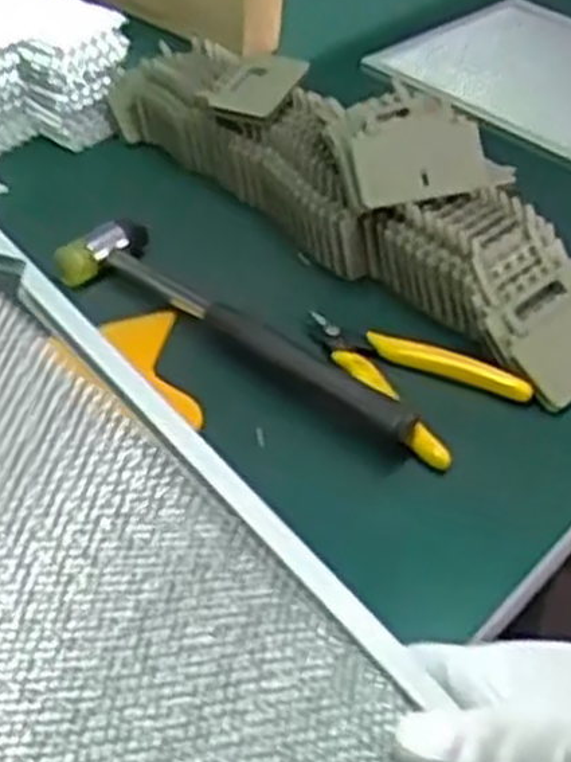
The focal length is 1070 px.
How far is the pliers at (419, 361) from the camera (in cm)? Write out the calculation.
Opposite edges: (310, 311), (449, 468)
True size across the view ~ 11.3 cm
Apparent size = sqrt((449 - 310)**2 + (468 - 311)**2) = 210 px
Distance from the camera = focal length * true size / apparent size = 1070 * 11.3 / 210 = 57.6 cm
